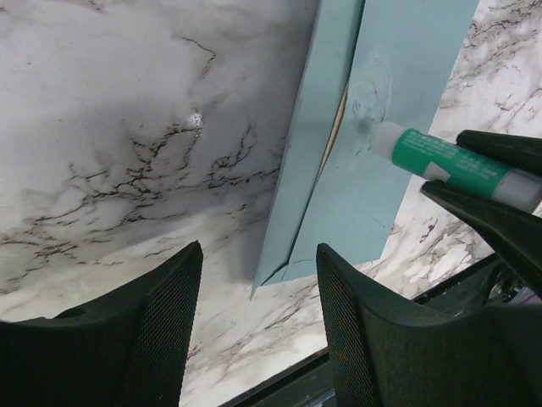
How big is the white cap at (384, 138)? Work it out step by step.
Actual size ≈ 1.6 cm
Opposite edges: (377, 152), (392, 123)
Size in pixels = √((392 - 377)² + (152 - 123)²) = 33 px
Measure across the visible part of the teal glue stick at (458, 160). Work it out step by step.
Actual size ≈ 1.6 cm
Opposite edges: (450, 183), (463, 148)
Size in pixels = √((463 - 450)² + (183 - 148)²) = 37 px
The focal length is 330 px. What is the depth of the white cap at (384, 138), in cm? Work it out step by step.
Depth = focal length · actual size / size in pixels = 330 · 1.6 / 33 = 16.0 cm
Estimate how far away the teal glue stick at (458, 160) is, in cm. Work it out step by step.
Depth = focal length · actual size / size in pixels = 330 · 1.6 / 37 = 14.3 cm
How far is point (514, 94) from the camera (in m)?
0.257
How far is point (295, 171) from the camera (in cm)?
18.1
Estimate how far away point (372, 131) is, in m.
0.194
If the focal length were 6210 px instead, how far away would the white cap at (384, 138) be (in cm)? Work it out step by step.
Depth = focal length · actual size / size in pixels = 6210 · 1.6 / 33 = 301.1 cm
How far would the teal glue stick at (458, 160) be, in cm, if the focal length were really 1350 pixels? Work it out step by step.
Depth = focal length · actual size / size in pixels = 1350 · 1.6 / 37 = 58.4 cm
